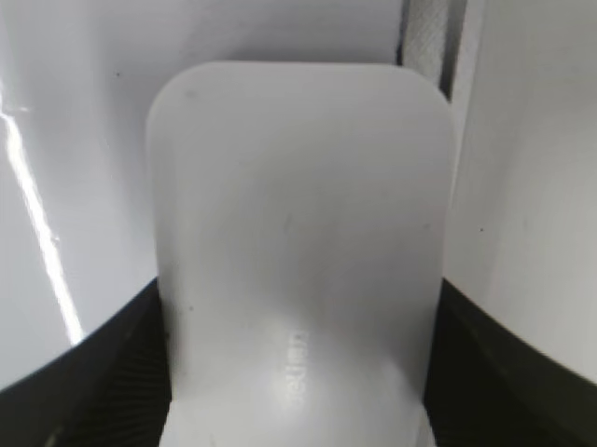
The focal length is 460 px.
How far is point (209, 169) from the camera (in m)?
0.090
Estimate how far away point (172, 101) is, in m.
0.087
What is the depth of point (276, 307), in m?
0.097
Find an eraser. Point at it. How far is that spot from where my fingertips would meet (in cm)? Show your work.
Where the fingertips would meet: pixel (296, 302), depth: about 12.1 cm
Eraser: pixel (298, 232), depth: about 9.2 cm
Forward = object depth - fingertip depth = 9.2 - 12.1 = -2.9 cm
Right of the fingertips: about 0.1 cm
Down from the fingertips: about -2.0 cm
Straight-line distance = sqrt(forward^2 + right^2 + down^2) = sqrt((-2.9)^2 + 0.1^2 + (-2.0)^2) = 3.5 cm
